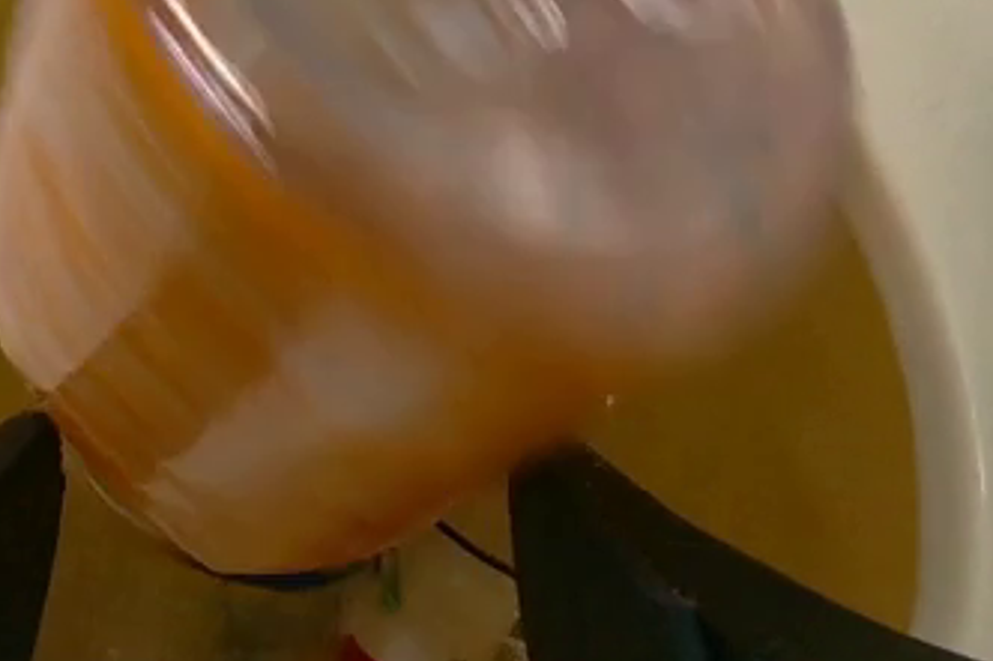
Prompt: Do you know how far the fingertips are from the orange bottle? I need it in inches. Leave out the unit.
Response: 2.5

